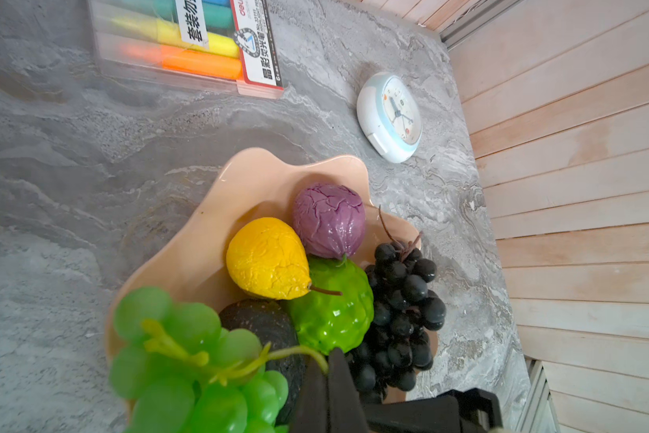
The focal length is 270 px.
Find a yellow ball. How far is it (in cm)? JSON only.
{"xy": [266, 260], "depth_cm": 16.7}
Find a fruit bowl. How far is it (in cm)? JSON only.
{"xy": [256, 188], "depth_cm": 18.3}
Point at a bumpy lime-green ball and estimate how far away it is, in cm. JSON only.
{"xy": [332, 319], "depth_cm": 18.1}
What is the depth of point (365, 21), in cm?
38.3
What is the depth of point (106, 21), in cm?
17.2
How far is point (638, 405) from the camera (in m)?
0.52
